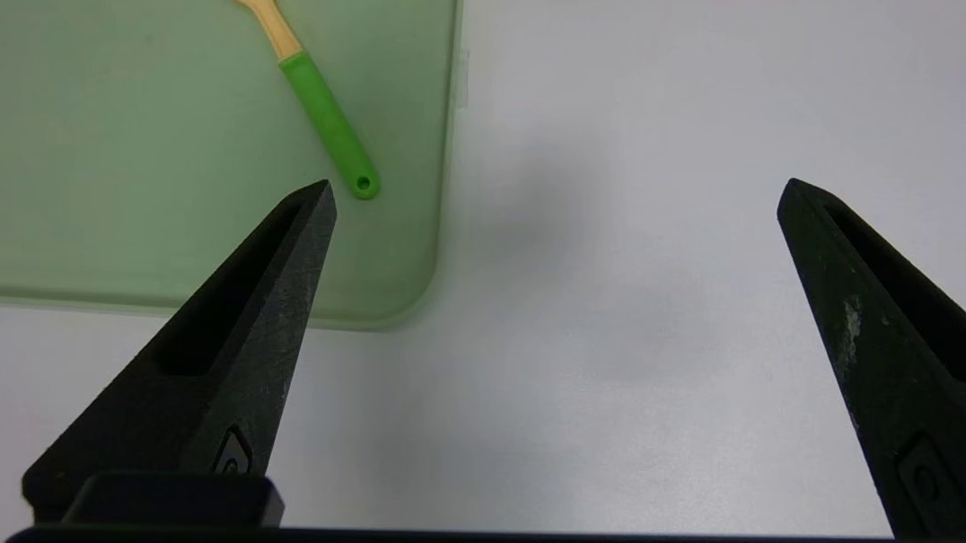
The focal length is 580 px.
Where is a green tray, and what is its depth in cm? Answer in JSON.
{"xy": [123, 142], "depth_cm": 29.7}
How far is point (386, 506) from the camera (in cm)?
26.6
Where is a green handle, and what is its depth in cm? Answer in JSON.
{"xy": [338, 137], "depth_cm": 28.2}
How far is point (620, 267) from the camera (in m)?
0.277
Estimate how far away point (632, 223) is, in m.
0.280
